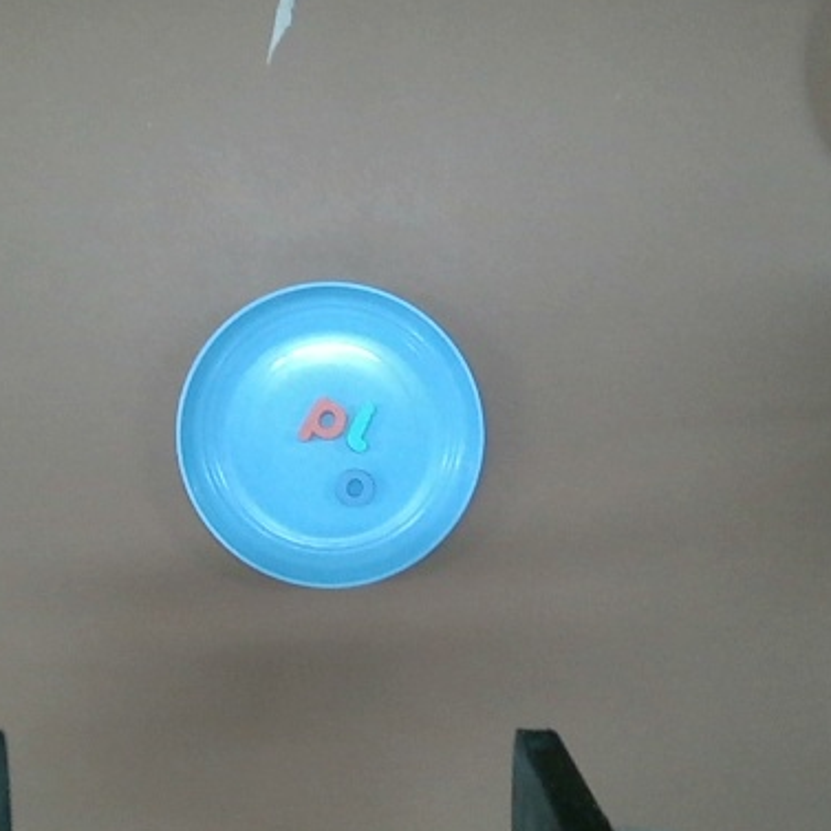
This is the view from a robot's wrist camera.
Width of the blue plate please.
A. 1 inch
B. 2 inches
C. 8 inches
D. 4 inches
C.
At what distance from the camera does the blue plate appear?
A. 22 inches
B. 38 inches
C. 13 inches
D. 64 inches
A.
